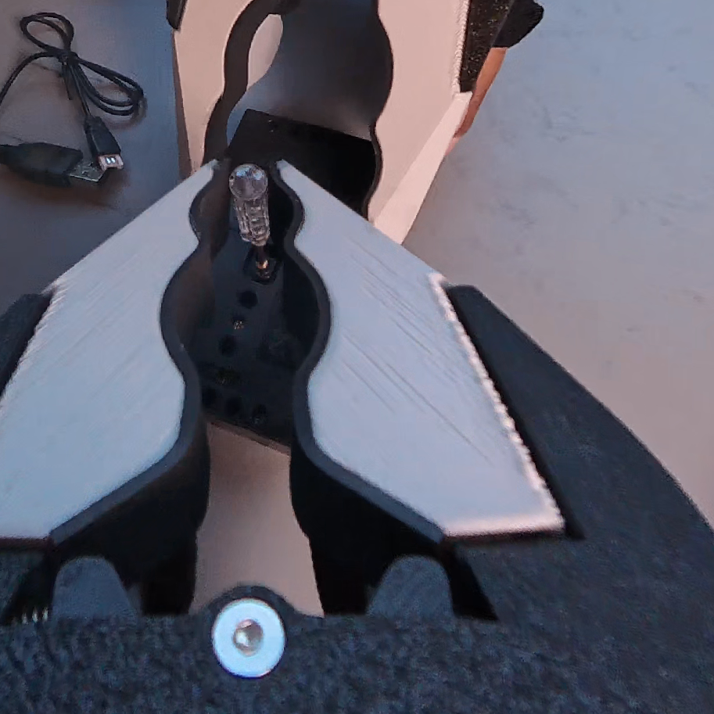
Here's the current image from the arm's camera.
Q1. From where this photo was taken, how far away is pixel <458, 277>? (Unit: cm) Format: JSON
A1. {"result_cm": 22.4}

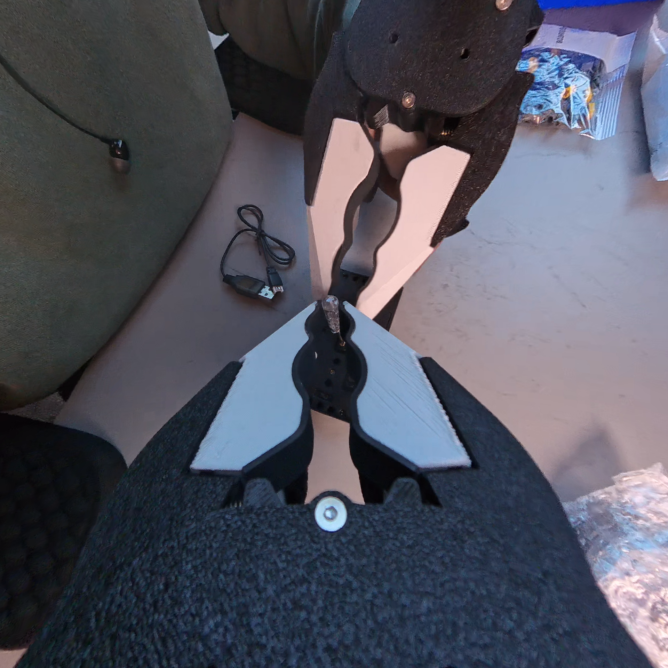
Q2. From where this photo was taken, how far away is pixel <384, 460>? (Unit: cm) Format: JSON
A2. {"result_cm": 6.8}

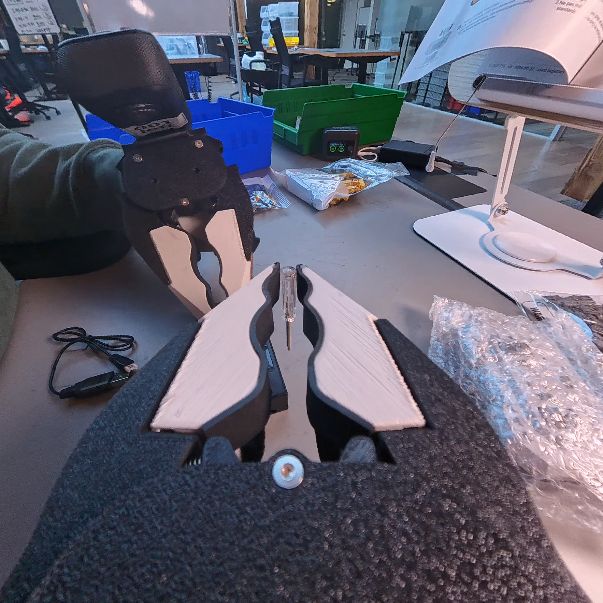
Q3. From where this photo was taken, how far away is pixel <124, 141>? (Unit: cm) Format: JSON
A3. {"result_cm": 40.8}

